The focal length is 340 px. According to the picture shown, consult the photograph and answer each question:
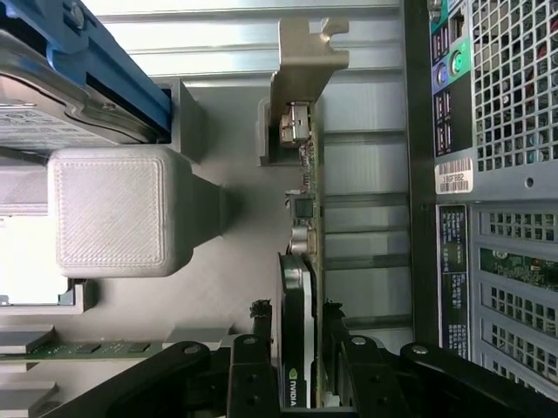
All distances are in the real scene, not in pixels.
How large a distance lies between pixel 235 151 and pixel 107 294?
0.392 ft

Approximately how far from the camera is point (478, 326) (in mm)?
197

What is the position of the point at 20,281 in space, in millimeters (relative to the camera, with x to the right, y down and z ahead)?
(-148, 39, 195)

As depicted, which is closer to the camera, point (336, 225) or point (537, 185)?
point (537, 185)

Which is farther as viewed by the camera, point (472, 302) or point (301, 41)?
point (472, 302)

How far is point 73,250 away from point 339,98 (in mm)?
185

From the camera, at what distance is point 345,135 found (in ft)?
0.714

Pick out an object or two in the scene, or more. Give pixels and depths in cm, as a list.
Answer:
- silver bracket (308, 79): 10.5 cm

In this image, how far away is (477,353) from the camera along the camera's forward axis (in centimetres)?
19.9

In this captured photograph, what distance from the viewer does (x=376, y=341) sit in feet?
0.358

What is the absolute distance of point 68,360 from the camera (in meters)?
0.183

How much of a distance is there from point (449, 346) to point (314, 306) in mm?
119

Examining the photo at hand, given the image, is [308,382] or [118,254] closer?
[118,254]

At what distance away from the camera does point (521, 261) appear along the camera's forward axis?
6.32 inches

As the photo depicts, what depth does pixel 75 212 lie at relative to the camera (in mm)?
72

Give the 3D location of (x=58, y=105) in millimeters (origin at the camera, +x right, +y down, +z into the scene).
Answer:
(-71, -35, 110)

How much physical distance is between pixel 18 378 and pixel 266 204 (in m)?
0.189

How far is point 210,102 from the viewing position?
21.3 centimetres
